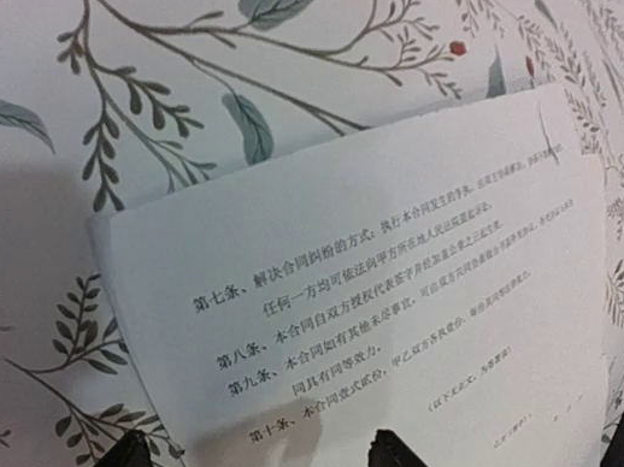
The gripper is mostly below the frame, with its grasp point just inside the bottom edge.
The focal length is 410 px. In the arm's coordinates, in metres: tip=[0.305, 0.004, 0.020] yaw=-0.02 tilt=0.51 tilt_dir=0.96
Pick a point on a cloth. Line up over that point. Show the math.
Cloth: pixel (58, 92)
Spot straight below the gripper: (241, 423)
Gap right in the picture ≈ -0.050 m
Gap up in the picture ≈ 0.093 m
Picture right, in the arm's axes = (cos(yaw), sin(yaw)) = (cos(-0.02), sin(-0.02)) = (1.000, -0.020)
Picture up, in the arm's axes = (-sin(yaw), cos(yaw)) = (0.020, 1.000)
Move = gap right · picture right + gap up · picture up = -0.050 · (1.000, -0.020) + 0.093 · (0.020, 1.000) = (-0.048, 0.094) m
Target = tip + move = (0.305, 0.004) + (-0.048, 0.094) = (0.257, 0.098) m
Length of the move = √((-0.048)² + 0.094²) = 0.106 m
Lined up before the move (within 0.02 m)? 0.106 ≥ 0.02, so no
